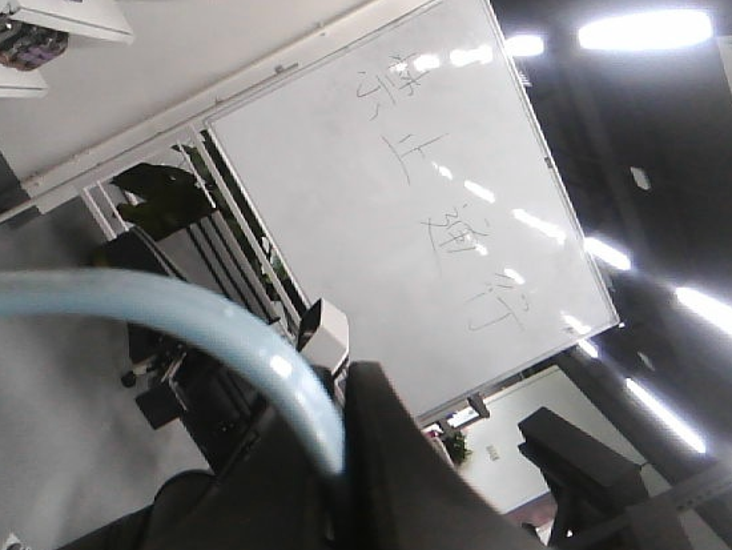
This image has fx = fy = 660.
For this image, is the camera closer to the blue handle at (198, 318) or not, when compared with the spot at (422, 133)? Answer in JSON. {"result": true}
Please verify whether the lens is less than 4 m from the spot at (377, 309). Answer in JSON. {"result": true}
Where along the depth axis is the spot at (43, 168), counting from the camera? (in meters) Answer in JSON. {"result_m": 2.16}
distance the spot at (570, 334) and the blue handle at (198, 318)
(in meters) Answer in JSON. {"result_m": 2.20}
What's the spatial distance between the spot at (43, 168) and the spot at (422, 133)? (in meters) Answer in JSON. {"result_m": 1.26}
Please give distance of the spot at (417, 337) from the spot at (290, 188). (in meters) Answer in JSON. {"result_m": 0.63}
